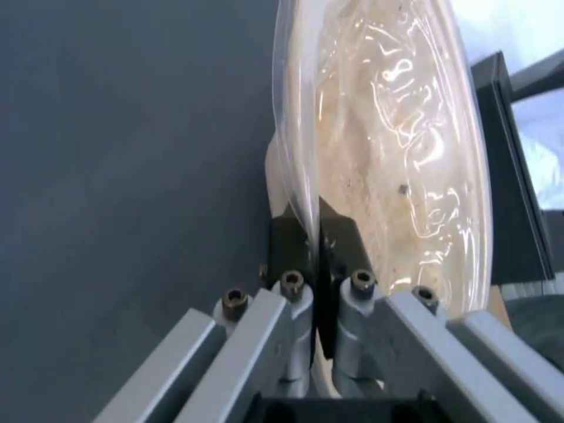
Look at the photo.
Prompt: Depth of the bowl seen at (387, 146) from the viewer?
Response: Around 17.7 cm.

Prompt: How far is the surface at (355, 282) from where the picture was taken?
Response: That's 9.6 cm.

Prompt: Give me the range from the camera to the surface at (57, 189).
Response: Approximately 10.5 cm.

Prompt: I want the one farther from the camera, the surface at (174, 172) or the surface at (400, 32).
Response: The surface at (400, 32) is further away.

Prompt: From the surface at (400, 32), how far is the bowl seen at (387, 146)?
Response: roughly 4.9 cm

